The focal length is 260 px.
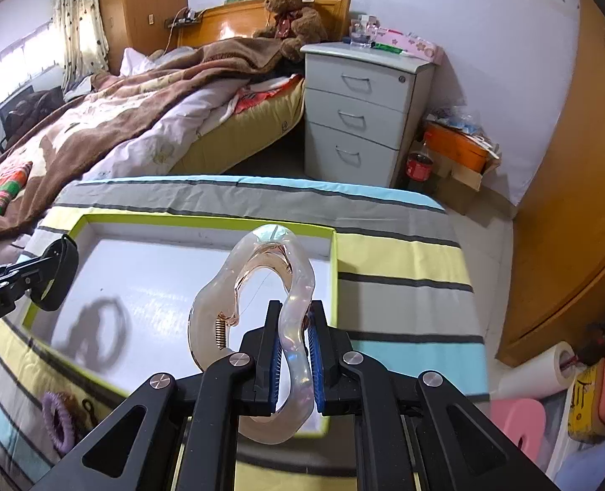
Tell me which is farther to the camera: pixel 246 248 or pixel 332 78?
pixel 332 78

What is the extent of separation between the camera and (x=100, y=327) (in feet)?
0.55

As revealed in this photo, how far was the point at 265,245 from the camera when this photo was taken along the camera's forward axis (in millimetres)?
119

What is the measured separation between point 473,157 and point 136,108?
129.5 cm

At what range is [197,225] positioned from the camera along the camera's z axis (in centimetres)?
21.5

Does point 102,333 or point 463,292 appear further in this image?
point 463,292

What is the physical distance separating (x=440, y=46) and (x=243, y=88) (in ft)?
2.83

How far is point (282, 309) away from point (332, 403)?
0.167ft

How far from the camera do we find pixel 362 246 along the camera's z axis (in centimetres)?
23.6

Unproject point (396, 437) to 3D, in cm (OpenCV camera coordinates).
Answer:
(2.3, 4.6, 4.7)

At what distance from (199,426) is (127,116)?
0.96 m

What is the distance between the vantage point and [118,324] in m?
0.17

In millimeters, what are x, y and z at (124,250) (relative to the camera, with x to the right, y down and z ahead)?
(-183, 6, 222)

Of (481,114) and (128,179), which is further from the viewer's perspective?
(481,114)

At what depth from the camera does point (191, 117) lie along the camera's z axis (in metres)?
0.58

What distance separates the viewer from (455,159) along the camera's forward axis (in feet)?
2.85

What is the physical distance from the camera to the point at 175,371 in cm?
15.5
